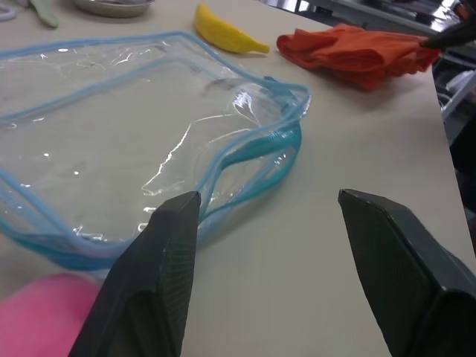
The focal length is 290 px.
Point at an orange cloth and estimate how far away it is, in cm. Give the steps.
Pixel: (364, 57)
Endpoints: (277, 44), (427, 68)
Apparent size = sqrt((427 - 277)**2 + (68 - 44)**2) = 152 px
Physical size ~ 22.7 cm
Distance = focal length * physical size / apparent size = 290 * 22.7 / 152 = 43.3 cm
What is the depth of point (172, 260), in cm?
6.6
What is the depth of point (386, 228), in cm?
7.1
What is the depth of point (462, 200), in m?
0.30
